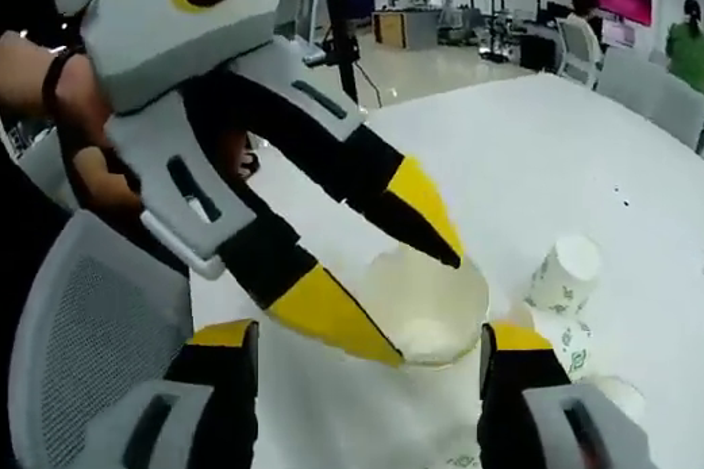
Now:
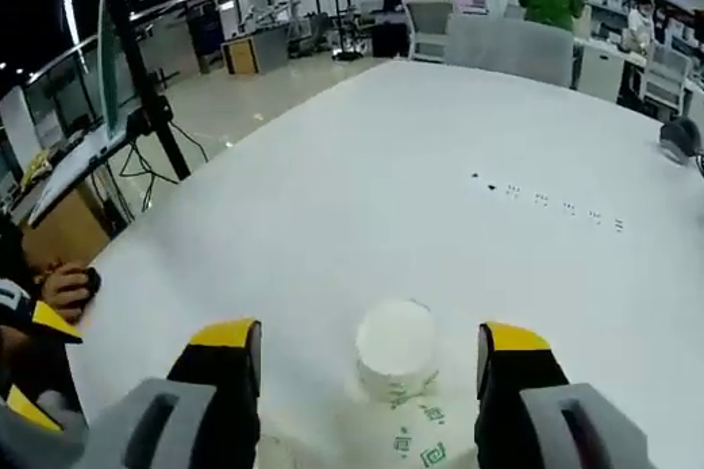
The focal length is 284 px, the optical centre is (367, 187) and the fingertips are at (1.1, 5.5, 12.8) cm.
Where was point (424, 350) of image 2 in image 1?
[594, 268]
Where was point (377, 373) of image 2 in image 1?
[566, 272]
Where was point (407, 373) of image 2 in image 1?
[584, 280]
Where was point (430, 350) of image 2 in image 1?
[597, 270]
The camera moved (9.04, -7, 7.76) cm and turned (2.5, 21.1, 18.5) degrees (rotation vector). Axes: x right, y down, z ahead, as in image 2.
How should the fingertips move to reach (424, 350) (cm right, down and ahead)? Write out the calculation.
Match in image 1: (594, 268)
Lens distortion: too large to triangulate
Depth ≈ 14.2 cm
Right of the camera ≈ 3.3 cm
Down from the camera ≈ 9.4 cm
Offset = (right, down, depth) - fingertips = (3.3, 9.4, 14.2) - (1.1, 5.5, 12.8) = (2.2, 3.9, 1.4) cm
If I closed now, would that point be between the fingertips? no
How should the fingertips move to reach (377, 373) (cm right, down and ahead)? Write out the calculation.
Match in image 1: (566, 272)
Lens distortion: too large to triangulate
Depth ≈ 13.5 cm
Right of the camera ≈ 0.5 cm
Down from the camera ≈ 10.4 cm
Offset = (right, down, depth) - fingertips = (0.5, 10.4, 13.5) - (1.1, 5.5, 12.8) = (-0.6, 4.9, 0.7) cm
If I closed now, would that point be between the fingertips? no
